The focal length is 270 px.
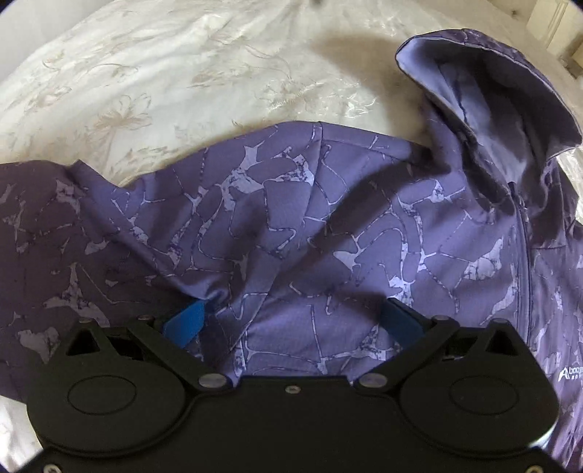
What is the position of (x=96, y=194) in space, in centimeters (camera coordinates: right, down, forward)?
(-12.3, -3.0, 13.2)

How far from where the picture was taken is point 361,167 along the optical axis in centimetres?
18.4

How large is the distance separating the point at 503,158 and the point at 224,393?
11.84 inches

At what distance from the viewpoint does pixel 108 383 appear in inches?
1.86

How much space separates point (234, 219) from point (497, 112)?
1.076 feet

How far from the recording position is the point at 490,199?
188 millimetres

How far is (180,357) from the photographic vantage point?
0.217 ft

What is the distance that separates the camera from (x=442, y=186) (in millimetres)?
181

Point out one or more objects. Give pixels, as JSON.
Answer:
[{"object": "cream bedspread", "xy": [152, 73]}]

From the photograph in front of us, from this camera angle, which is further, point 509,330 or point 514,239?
point 514,239

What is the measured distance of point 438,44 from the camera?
0.190m

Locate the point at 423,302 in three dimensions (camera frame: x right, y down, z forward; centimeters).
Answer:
(8.3, 3.8, 15.9)

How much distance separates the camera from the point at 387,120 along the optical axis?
216 mm

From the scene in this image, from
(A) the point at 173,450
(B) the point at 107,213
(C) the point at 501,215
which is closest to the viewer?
(A) the point at 173,450

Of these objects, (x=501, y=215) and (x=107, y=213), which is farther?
(x=501, y=215)

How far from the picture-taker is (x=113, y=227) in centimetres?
13.1

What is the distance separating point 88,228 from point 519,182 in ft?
1.174

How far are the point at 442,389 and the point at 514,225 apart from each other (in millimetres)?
208
